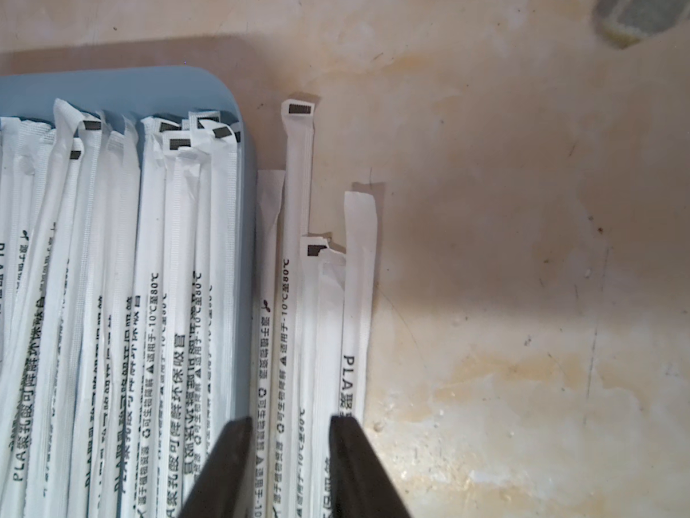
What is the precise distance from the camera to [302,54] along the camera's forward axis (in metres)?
0.181

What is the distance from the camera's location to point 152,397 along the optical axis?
180 mm

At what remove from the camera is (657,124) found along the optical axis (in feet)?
0.579

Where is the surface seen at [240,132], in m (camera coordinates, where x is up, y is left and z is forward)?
(0.055, 0.050, 0.172)

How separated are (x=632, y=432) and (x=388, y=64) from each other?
175mm

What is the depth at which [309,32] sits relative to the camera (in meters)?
0.181

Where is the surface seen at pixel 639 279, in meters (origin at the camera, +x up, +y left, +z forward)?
(-0.007, -0.116, 0.178)

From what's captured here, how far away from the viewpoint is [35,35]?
0.187 meters

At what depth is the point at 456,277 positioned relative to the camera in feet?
0.593

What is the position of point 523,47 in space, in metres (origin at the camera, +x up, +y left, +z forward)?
(0.086, -0.075, 0.178)

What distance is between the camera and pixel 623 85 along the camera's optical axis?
17.7 centimetres

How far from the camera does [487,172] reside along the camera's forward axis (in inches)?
7.07

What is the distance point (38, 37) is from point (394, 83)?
20.1 cm

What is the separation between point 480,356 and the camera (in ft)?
0.594

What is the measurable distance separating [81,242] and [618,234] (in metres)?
0.245

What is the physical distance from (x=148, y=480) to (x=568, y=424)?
0.190m

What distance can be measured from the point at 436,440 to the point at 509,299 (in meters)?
0.065

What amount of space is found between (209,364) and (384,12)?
0.570 feet
